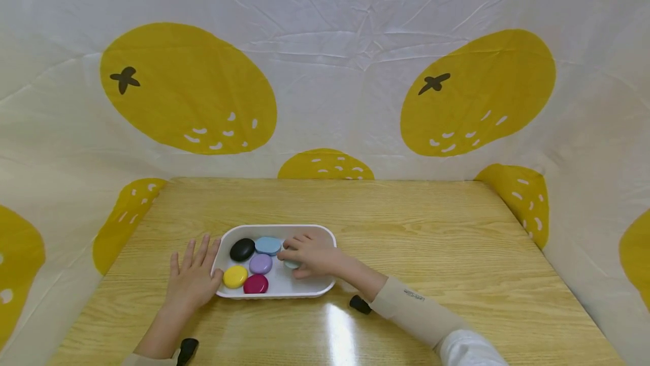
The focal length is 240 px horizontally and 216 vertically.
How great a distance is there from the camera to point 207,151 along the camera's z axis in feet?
2.074

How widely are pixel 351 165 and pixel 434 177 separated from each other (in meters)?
0.282

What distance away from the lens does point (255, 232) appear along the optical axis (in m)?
0.546

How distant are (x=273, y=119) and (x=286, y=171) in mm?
200

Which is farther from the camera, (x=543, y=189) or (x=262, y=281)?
(x=543, y=189)

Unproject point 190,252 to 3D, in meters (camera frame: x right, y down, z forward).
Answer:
(-0.264, 0.153, 0.458)

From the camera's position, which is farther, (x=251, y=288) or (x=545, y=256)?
(x=545, y=256)

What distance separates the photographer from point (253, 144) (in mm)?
620

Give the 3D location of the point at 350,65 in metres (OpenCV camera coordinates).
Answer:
(0.048, -0.256, 0.465)

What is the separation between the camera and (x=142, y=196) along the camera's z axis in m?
0.570

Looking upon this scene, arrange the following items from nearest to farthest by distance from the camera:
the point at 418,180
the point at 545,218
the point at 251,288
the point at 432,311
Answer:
1. the point at 432,311
2. the point at 251,288
3. the point at 545,218
4. the point at 418,180

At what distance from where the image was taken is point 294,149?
643 mm

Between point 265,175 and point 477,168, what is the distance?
0.658 m

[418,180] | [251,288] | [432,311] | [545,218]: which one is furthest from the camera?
[418,180]

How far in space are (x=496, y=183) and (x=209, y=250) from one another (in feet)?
2.644

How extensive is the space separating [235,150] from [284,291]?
40.9 cm

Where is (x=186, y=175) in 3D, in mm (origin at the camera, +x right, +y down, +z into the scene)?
(-415, -22, 700)

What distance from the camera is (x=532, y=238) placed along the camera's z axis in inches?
24.05

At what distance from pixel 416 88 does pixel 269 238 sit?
0.495m

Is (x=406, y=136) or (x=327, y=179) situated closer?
(x=406, y=136)

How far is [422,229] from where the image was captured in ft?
2.031

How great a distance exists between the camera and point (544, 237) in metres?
0.578

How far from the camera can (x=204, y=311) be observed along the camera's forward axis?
454mm
